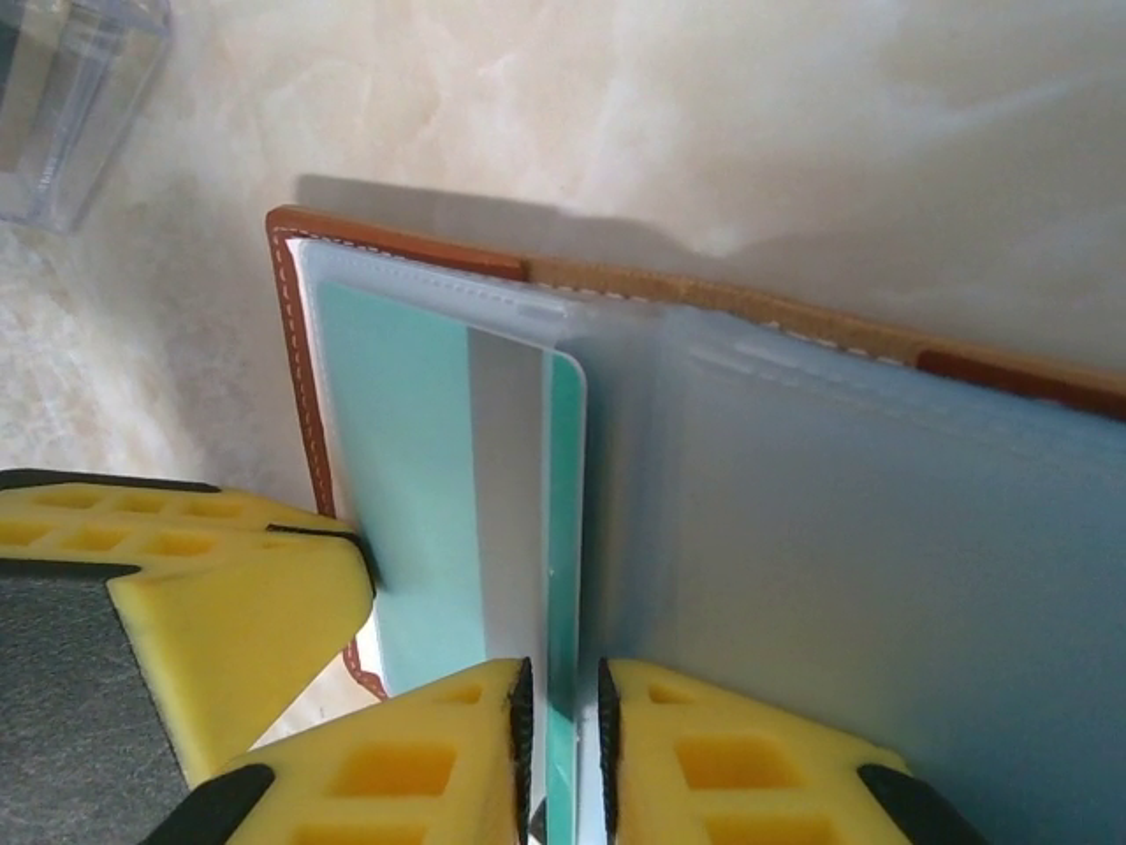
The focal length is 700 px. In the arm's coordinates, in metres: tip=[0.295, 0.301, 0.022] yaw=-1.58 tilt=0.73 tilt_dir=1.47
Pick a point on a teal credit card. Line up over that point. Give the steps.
Teal credit card: pixel (569, 529)
Going straight down, the gripper lands at: (576, 684)
Gap right in the image ≈ 0.000 m
Gap up in the image ≈ 0.024 m
Image right, in the arm's axes = (cos(yaw), sin(yaw)) = (cos(-1.58), sin(-1.58)) = (-0.009, -1.000)
Image up, in the arm's axes = (-sin(yaw), cos(yaw)) = (1.000, -0.009)
Move = gap right · image right + gap up · image up = 0.000 · (-0.009, -1.000) + 0.024 · (1.000, -0.009) = (0.024, 0.000) m
Goal = tip + move = (0.295, 0.301) + (0.024, 0.000) = (0.319, 0.301) m
Length of the move = √(0.024² + 0.000²) = 0.024 m
Lined up before moving (within 0.02 m)? 0.024 ≥ 0.02, so no
